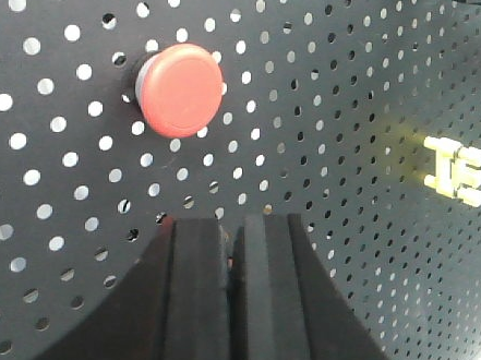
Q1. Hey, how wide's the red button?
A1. roughly 1.5 inches

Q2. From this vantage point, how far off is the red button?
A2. About 8.5 inches from the camera.

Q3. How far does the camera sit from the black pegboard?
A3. The depth is 12.7 inches.

